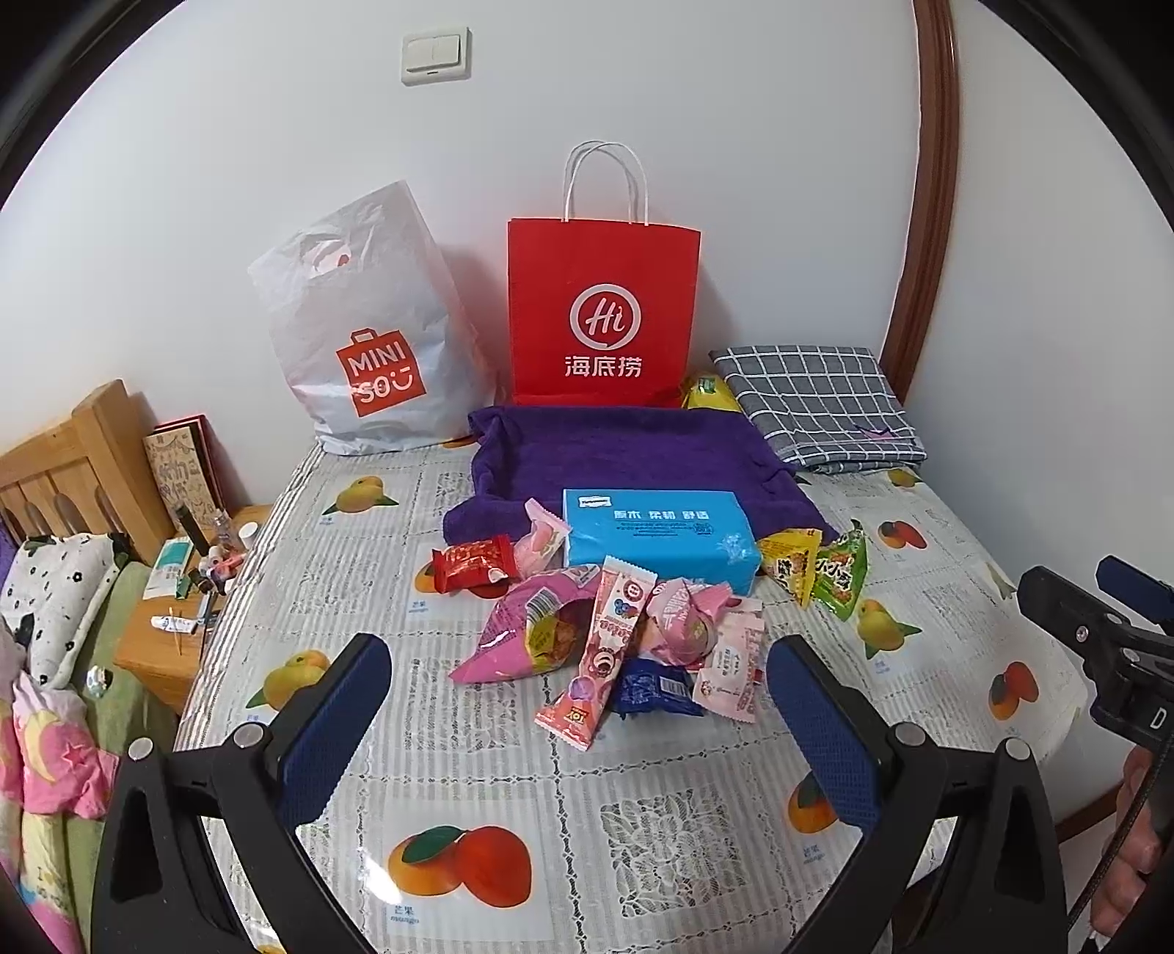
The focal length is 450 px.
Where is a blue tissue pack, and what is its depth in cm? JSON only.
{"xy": [657, 539], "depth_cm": 34.0}
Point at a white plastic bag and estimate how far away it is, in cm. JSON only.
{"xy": [367, 331], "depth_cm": 43.3}
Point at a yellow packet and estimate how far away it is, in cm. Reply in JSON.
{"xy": [792, 561], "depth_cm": 35.8}
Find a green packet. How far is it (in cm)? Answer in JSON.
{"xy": [840, 575], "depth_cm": 35.5}
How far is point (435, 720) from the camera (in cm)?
27.1
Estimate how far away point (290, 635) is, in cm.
31.2
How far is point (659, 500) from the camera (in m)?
0.379
